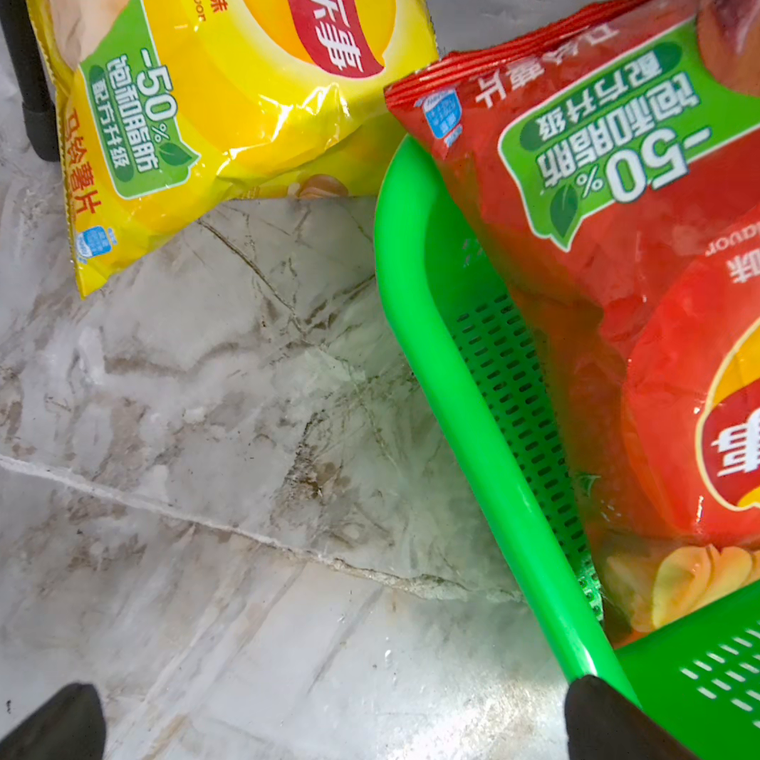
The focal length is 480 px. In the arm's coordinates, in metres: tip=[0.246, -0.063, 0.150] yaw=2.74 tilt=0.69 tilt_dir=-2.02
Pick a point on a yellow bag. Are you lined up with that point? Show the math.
Yellow bag: pixel (219, 89)
Going straight down, the gripper lands at: (320, 609)
Offset right in the image ≈ -0.041 m
Offset up in the image ≈ 0.189 m
Image right, in the arm's axes = (cos(yaw), sin(yaw)) = (cos(2.74), sin(2.74)) = (-0.920, 0.391)
Image up, in the arm's axes = (-sin(yaw), cos(yaw)) = (-0.391, -0.920)
Move = offset right × image right + offset up × image up = -0.041 × (-0.920, 0.391) + 0.189 × (-0.391, -0.920) = (-0.036, -0.190) m
Goal = tip + move = (0.246, -0.063) + (-0.036, -0.190) = (0.210, -0.253) m
Distance to move = √((-0.036)² + (-0.190)²) = 0.193 m
Lined up (within 0.02 m)? 0.193 ≥ 0.02, so no
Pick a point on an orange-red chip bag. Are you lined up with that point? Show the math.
Orange-red chip bag: pixel (718, 163)
Going straight down, the gripper lands at: (320, 609)
Offset right in the image ≈ 0.109 m
Offset up in the image ≈ 0.127 m
Image right, in the arm's axes = (cos(yaw), sin(yaw)) = (cos(2.74), sin(2.74)) = (-0.920, 0.391)
Image up, in the arm's axes = (-sin(yaw), cos(yaw)) = (-0.391, -0.920)
Move = offset right × image right + offset up × image up = 0.109 × (-0.920, 0.391) + 0.127 × (-0.391, -0.920) = (-0.150, -0.074) m
Goal = tip + move = (0.246, -0.063) + (-0.150, -0.074) = (0.096, -0.137) m
Distance to move = √((-0.150)² + (-0.074)²) = 0.167 m
Lined up (within 0.02 m)? 0.167 ≥ 0.02, so no
